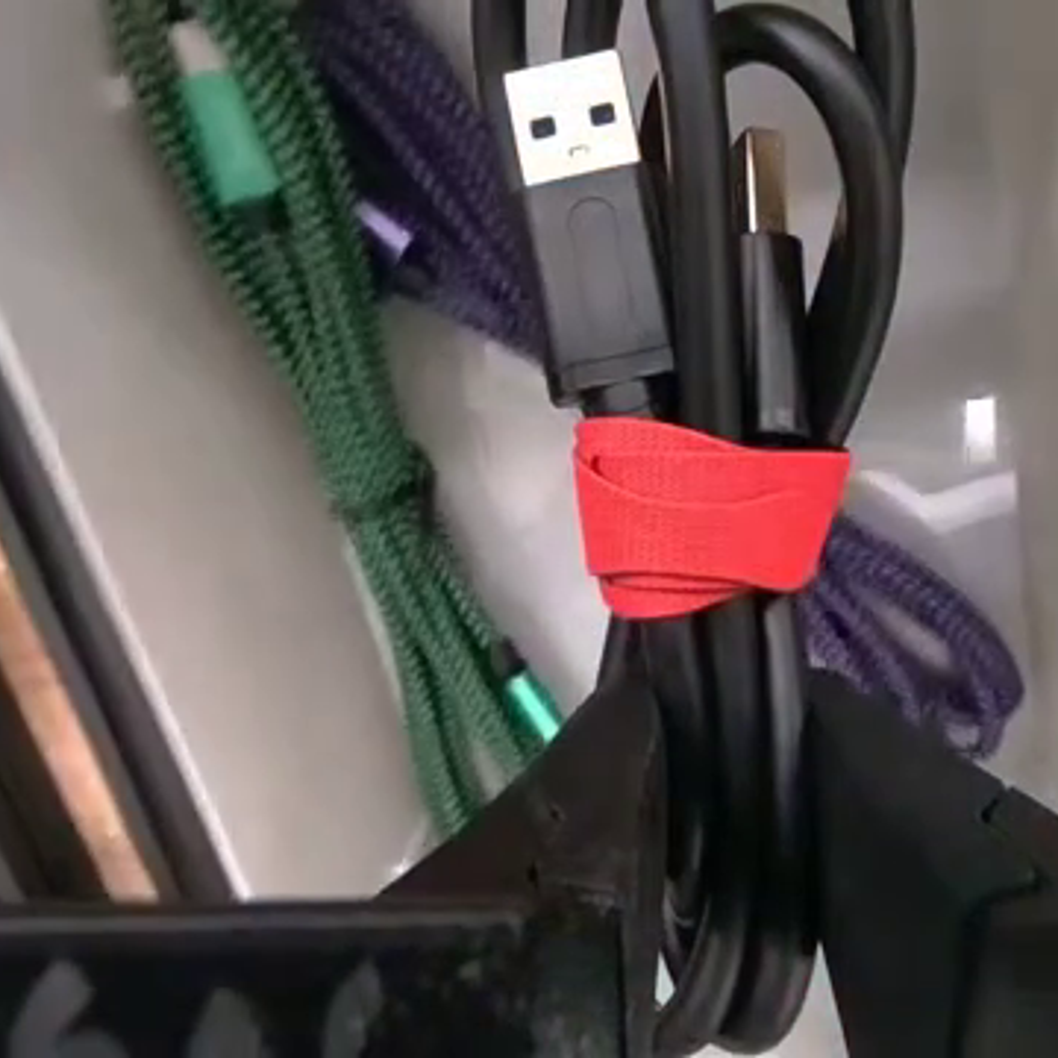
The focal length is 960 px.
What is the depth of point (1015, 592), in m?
0.170
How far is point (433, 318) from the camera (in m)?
0.165
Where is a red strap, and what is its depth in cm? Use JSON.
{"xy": [712, 501], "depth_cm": 8.7}
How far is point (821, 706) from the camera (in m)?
0.091
